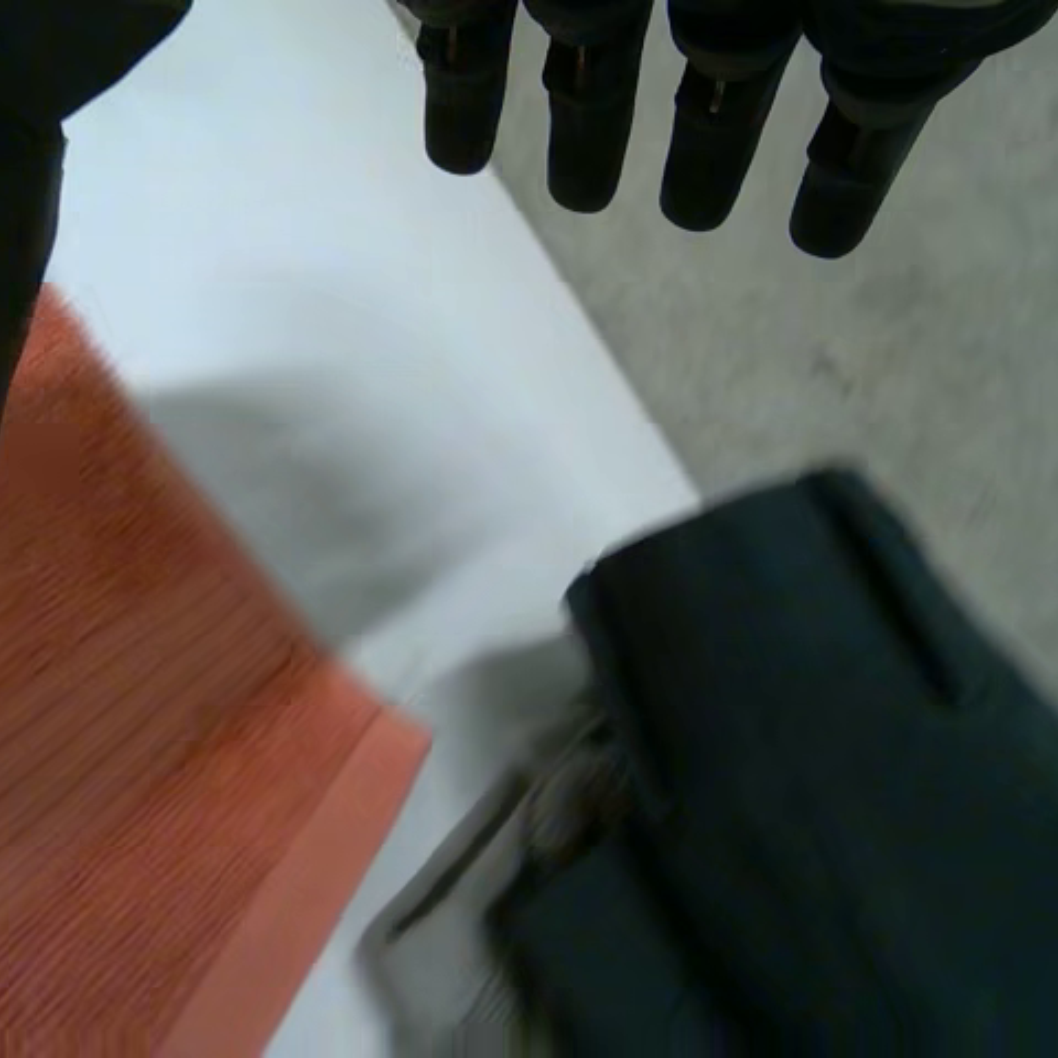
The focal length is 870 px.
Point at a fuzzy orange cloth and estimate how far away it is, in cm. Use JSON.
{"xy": [67, 799], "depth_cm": 15.9}
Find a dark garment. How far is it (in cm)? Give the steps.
Pixel: (889, 847)
Edge pixels: (691, 929), (1035, 691)
Apparent size = sqrt((1035 - 691)^2 + (929 - 691)^2) = 418 px
True size ≈ 8.1 cm
Depth = focal length * true size / apparent size = 870 * 8.1 / 418 = 16.9 cm
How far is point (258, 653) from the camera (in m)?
0.21
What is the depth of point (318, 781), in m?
0.20
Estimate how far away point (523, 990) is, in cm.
18.7
